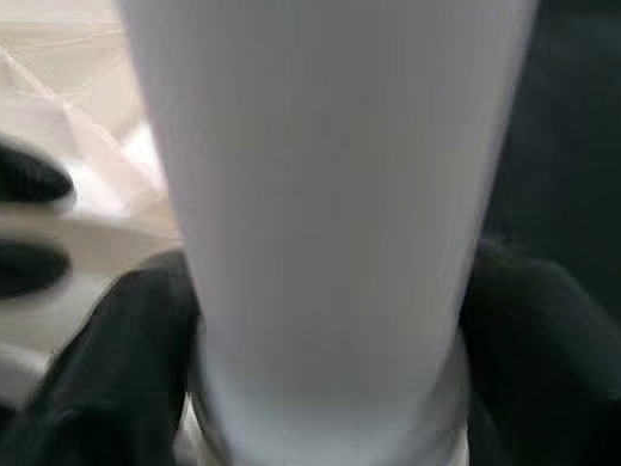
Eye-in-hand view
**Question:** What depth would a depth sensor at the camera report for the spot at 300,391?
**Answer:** about 2.4 inches

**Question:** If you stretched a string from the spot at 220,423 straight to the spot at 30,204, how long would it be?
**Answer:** about 4.4 inches

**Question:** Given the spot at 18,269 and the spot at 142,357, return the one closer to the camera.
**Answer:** the spot at 142,357

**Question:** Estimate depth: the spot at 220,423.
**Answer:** about 2.8 inches

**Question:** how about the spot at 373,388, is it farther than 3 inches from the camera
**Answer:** no

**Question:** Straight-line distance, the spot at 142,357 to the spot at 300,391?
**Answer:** about 0.8 inches

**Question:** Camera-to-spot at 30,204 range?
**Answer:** about 5.8 inches

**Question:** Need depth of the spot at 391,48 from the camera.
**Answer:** about 1.8 inches

